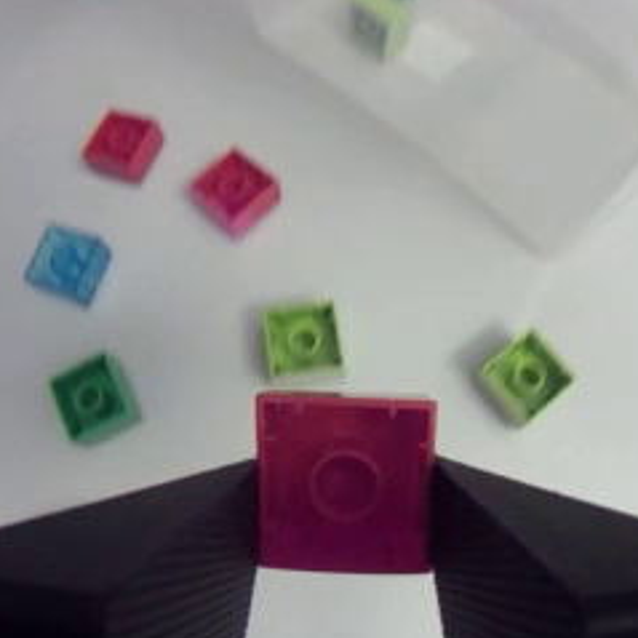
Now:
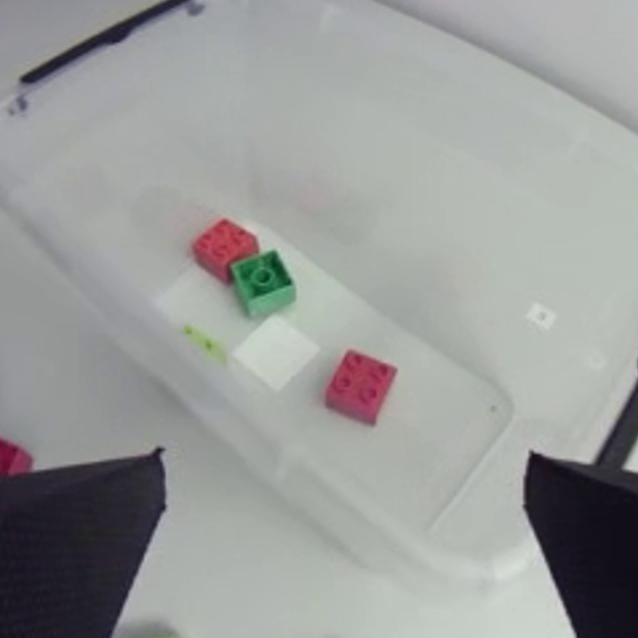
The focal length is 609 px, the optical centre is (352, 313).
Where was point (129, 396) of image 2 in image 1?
[279, 77]
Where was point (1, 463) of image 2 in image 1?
[131, 138]
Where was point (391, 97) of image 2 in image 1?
out of view
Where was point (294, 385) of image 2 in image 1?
[454, 75]
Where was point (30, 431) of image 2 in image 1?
[166, 111]
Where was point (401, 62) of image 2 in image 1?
out of view
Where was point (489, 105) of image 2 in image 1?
out of view
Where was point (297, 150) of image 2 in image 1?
out of view
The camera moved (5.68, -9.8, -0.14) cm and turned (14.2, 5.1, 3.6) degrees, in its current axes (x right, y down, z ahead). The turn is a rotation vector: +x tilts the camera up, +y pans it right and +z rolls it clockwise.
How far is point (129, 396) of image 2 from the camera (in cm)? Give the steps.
Same point in image 1: (279, 77)
Lens distortion: too large to triangulate
Estimated depth: about 35.0 cm
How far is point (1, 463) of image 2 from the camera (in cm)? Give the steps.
Same point in image 1: (131, 138)
Lens distortion: too large to triangulate
Estimated depth: about 29.8 cm
